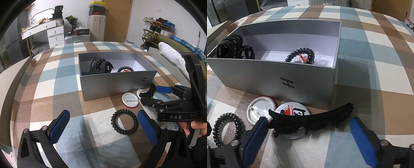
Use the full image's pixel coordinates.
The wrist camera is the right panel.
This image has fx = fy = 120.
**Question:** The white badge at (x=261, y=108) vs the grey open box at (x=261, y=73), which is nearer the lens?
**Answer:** The grey open box.

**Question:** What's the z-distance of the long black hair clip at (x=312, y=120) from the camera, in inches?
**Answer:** 4.3 in.

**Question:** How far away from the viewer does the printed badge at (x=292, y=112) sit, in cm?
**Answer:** 12.3 cm.

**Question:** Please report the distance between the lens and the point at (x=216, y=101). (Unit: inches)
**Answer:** 5.8 in.

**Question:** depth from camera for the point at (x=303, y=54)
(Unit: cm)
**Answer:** 18.1 cm.

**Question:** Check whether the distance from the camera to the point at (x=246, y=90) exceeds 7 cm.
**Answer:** Yes.

